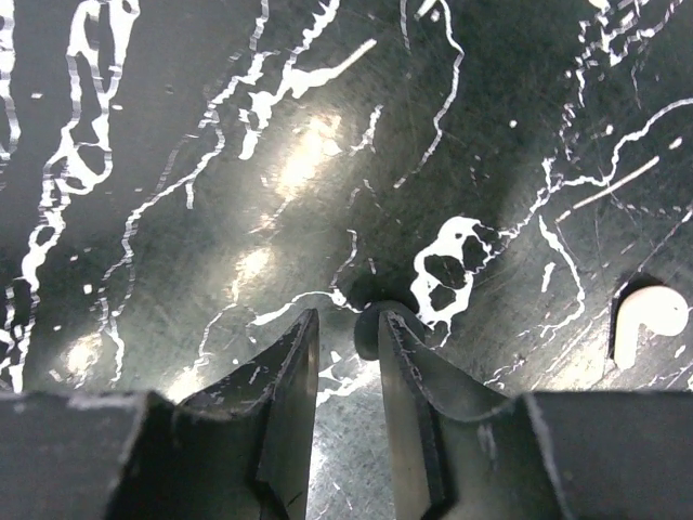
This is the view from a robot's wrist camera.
Prompt: Estimate how far the cream-white earbud @ (657,308) sits to the left or right of the gripper tips. Reply in plain English.
Response: The TCP must translate sideways to align with the cream-white earbud @ (657,308), by 10.0 centimeters to the right.

